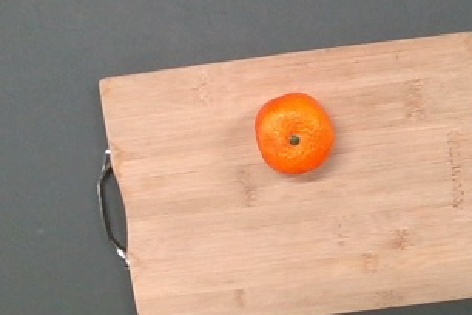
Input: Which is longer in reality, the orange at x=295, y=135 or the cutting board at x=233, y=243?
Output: The cutting board.
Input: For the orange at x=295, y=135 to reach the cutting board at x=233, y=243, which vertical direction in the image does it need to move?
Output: Down.
